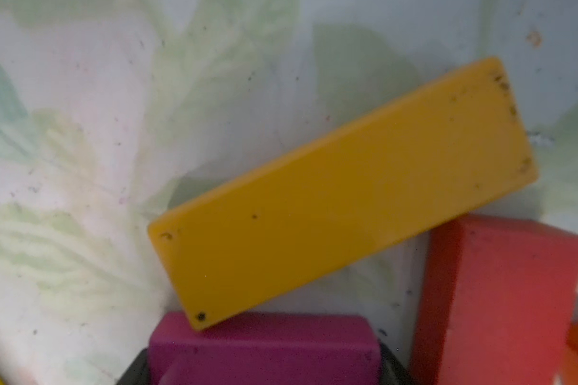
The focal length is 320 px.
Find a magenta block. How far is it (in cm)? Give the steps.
Location: (265, 379)
Edges: (151, 376), (378, 383)
Span in the image = √((378 - 151)² + (383 - 376)²) = 227 px
Actual span ≈ 5.7 cm
Depth = focal length · actual span / span in the image = 320 · 5.7 / 227 = 8.0 cm
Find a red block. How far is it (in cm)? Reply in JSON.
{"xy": [496, 315], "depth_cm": 7.9}
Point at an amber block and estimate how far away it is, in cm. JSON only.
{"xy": [341, 195], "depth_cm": 7.6}
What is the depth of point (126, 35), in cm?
8.8
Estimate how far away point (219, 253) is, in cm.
8.0
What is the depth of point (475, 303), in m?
0.079
